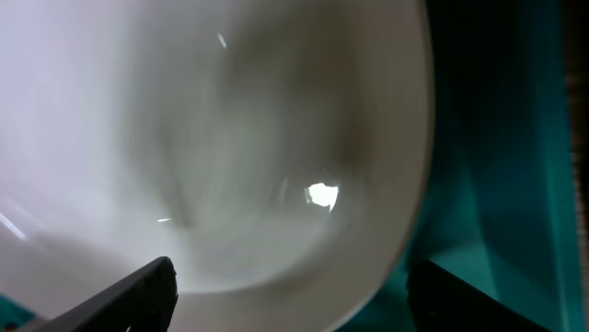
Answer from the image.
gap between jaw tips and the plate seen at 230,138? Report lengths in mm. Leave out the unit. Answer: 48
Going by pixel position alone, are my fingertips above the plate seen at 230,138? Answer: no
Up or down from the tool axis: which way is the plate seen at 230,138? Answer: up
